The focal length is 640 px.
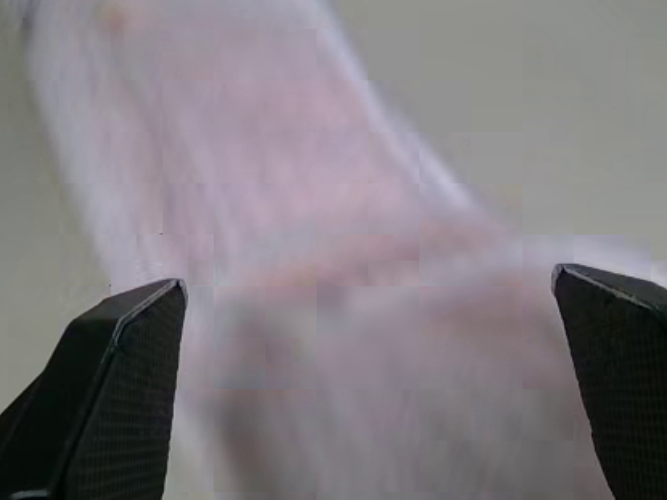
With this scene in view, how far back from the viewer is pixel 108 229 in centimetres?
18.1

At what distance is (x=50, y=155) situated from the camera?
19.6 cm

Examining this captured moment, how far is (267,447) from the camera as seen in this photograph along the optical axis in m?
0.14

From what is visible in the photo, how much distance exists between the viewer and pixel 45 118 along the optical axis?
20.6 centimetres

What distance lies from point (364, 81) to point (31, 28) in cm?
12.6

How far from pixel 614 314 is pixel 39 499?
0.239 ft

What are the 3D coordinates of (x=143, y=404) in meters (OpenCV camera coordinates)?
(-0.024, 0.019, 0.078)

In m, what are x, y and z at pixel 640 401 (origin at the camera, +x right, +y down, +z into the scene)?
(0.038, 0.019, 0.079)

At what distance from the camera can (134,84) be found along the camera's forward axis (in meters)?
0.22

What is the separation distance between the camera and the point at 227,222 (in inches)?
7.36

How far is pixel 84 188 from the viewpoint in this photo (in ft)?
0.62

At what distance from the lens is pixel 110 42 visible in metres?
0.23

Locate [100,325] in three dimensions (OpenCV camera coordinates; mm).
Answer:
(-28, 9, 76)

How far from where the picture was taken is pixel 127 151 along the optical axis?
20.1cm

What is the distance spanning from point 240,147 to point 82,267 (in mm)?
66
